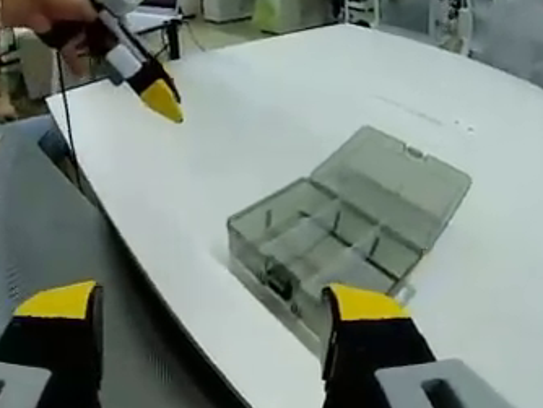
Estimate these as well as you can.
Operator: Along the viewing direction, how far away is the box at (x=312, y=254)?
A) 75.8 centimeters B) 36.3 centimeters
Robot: B)
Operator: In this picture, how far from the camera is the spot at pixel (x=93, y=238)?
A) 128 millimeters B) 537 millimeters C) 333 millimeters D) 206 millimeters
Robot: C)
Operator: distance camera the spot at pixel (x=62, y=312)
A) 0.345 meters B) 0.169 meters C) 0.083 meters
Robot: C)
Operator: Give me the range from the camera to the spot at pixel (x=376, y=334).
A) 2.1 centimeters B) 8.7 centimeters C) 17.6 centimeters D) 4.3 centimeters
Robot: B)
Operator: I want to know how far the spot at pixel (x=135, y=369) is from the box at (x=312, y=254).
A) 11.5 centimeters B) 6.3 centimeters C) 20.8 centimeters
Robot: C)
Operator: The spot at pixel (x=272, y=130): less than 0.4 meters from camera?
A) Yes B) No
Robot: B)
